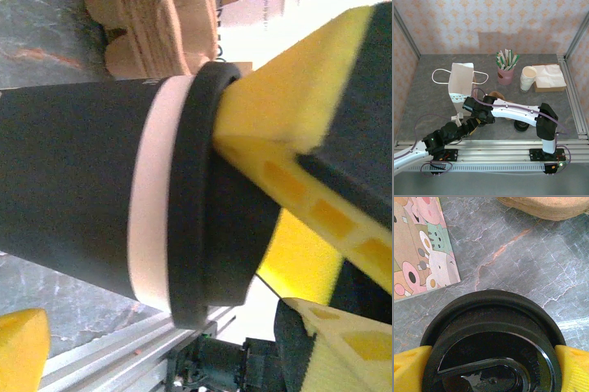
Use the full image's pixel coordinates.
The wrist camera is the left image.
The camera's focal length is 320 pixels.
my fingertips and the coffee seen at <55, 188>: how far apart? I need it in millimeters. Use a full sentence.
From the end effector fingertips to the coffee seen at <55, 188> it is 47 millimeters.
